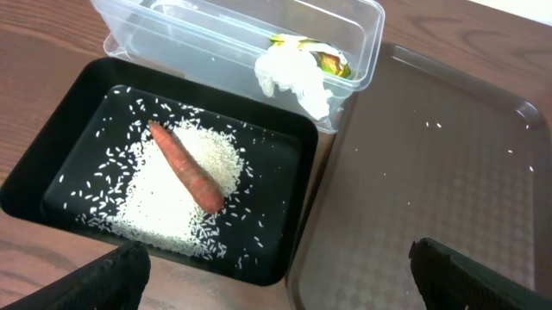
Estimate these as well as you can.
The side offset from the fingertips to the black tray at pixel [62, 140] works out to 23.2 centimetres left.
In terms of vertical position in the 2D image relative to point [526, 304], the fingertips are further up.
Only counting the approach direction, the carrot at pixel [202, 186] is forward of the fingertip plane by 17.5 centimetres.
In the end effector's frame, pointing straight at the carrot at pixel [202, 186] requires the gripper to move down.
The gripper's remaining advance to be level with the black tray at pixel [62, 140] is 20.4 centimetres.
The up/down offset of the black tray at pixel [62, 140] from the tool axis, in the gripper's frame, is 4.5 centimetres down.
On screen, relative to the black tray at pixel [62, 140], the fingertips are lower.
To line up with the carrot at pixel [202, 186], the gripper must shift left.
